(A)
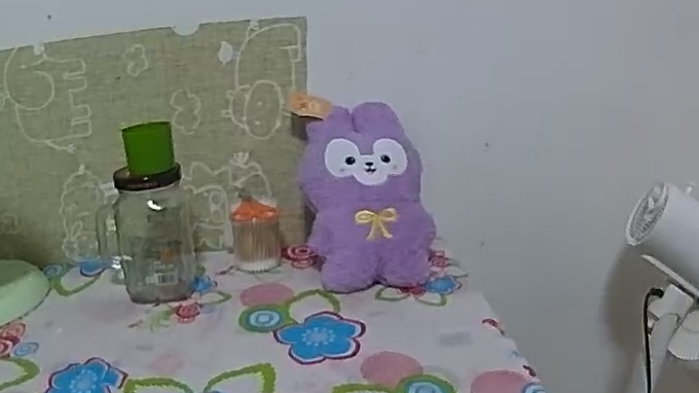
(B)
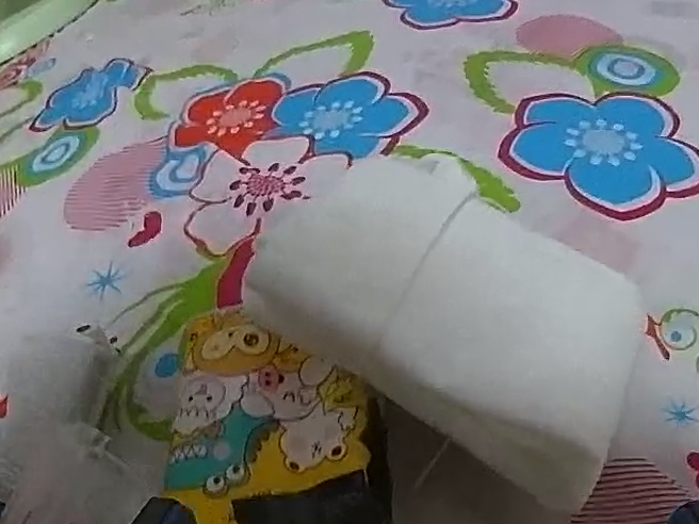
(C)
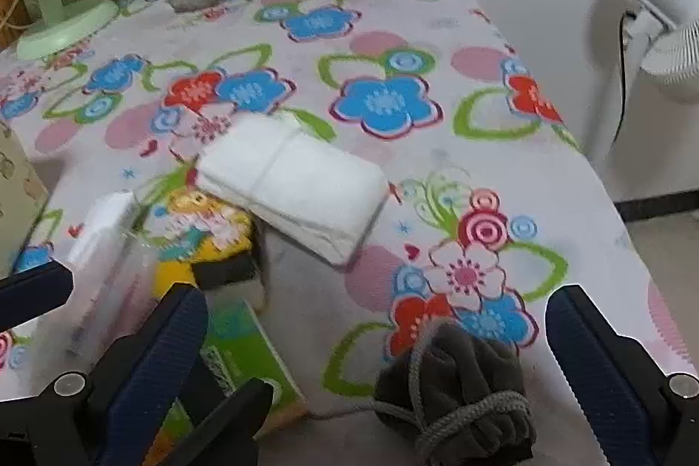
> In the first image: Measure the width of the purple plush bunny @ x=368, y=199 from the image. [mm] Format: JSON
{"estimate_mm": 133}
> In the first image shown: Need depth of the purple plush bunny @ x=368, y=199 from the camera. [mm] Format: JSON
{"estimate_mm": 655}
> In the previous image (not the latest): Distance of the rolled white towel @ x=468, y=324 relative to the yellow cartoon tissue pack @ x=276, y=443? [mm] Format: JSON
{"estimate_mm": 48}
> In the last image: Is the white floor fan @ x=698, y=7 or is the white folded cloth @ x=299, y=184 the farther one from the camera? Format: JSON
{"estimate": "white floor fan"}
